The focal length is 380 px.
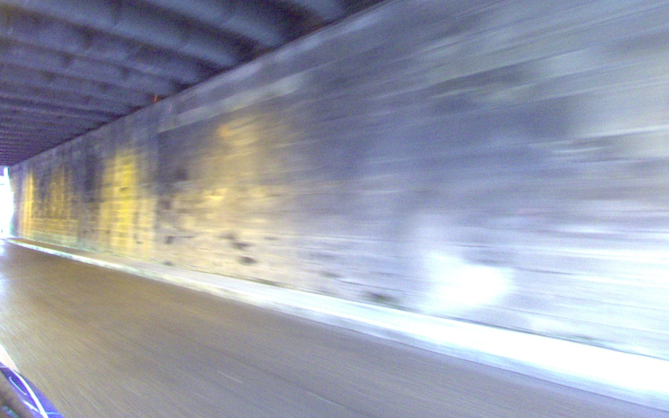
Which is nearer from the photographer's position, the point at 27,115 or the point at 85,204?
the point at 27,115

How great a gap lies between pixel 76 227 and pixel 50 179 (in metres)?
4.85

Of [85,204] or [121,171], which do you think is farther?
[85,204]

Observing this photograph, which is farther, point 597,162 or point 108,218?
point 108,218

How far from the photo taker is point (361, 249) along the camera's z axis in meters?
5.47

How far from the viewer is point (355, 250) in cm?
549

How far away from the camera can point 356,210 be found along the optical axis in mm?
5574

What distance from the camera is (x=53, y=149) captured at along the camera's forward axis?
58.1 ft

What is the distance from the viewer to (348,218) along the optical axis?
5.63 metres

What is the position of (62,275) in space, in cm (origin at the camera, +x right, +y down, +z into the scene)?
(-657, 157, 934)

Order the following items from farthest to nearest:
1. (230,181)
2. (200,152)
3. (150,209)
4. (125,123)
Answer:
(125,123)
(150,209)
(200,152)
(230,181)

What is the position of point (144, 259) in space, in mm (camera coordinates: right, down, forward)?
(-5212, 1353, 10576)

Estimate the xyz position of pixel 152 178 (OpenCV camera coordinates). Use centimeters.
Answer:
(-483, -79, 1024)

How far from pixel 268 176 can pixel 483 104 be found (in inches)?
154

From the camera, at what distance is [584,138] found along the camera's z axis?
3.64m

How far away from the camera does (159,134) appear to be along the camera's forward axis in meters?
10.1

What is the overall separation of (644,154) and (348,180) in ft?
11.2

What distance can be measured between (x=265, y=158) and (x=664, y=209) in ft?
18.6

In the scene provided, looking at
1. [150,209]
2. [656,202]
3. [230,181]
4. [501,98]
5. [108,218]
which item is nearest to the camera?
[656,202]

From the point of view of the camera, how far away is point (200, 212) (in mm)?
8478

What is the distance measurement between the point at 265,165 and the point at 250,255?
167cm

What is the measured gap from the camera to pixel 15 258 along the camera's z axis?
1355cm

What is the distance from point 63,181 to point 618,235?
1914cm
